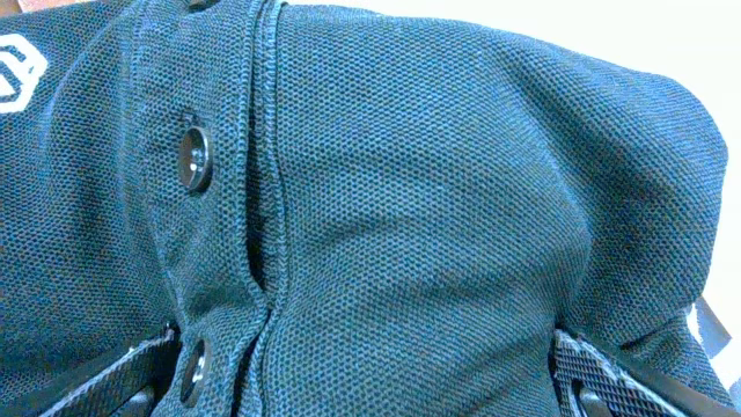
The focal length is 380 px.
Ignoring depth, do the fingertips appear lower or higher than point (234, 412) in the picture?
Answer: The fingertips are higher in the picture.
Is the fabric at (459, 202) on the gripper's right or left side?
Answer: From what I can see, right.
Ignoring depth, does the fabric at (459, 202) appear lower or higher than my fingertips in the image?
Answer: The fabric at (459, 202) is higher in the image.
